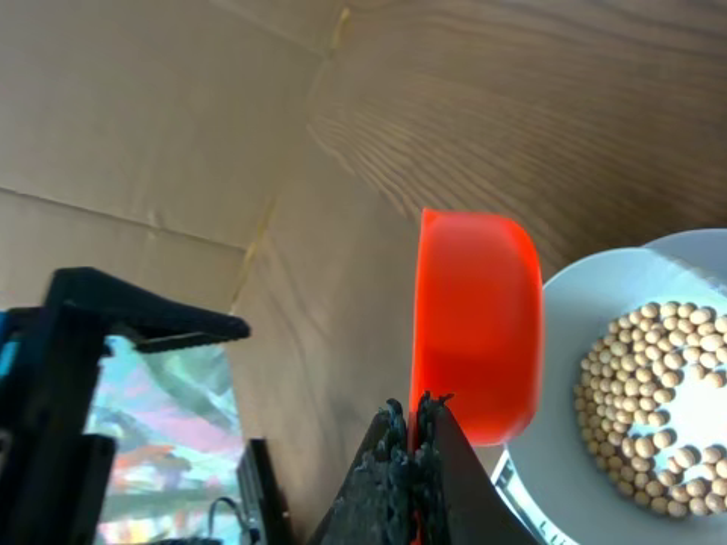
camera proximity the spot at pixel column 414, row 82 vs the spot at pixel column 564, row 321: the spot at pixel column 564, row 321
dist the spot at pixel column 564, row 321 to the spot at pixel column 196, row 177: 761 mm
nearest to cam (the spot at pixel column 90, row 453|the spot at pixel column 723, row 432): the spot at pixel column 723, row 432
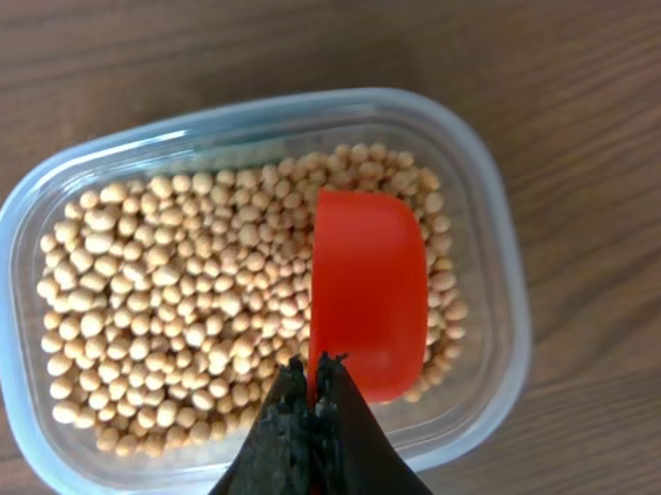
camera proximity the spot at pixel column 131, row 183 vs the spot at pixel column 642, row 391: the spot at pixel column 131, row 183
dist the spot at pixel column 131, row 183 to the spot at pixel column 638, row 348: 225 mm
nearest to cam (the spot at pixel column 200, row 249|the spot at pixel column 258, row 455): the spot at pixel column 258, row 455
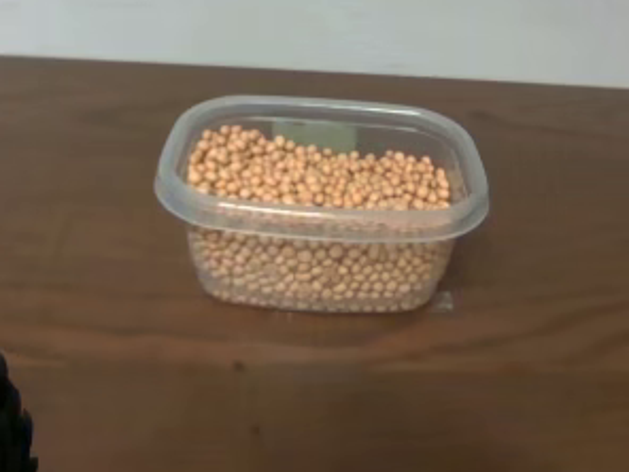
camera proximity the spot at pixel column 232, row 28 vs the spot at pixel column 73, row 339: the spot at pixel column 73, row 339
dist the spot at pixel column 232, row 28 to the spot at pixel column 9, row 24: 182 mm
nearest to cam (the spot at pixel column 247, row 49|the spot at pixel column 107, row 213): the spot at pixel column 107, row 213
